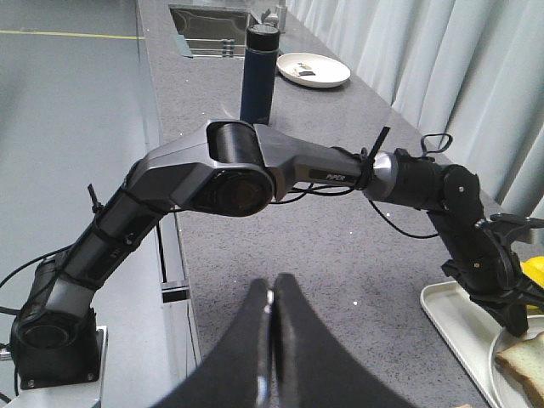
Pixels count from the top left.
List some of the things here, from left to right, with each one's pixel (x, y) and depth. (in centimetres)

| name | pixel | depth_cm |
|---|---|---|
| dark blue bottle | [262, 42] | 83.8 |
| white plate | [305, 69] | 129.3 |
| white tray | [470, 333] | 57.6 |
| white round plate | [509, 393] | 50.8 |
| bread slice | [524, 360] | 50.0 |
| yellow object | [533, 268] | 61.5 |

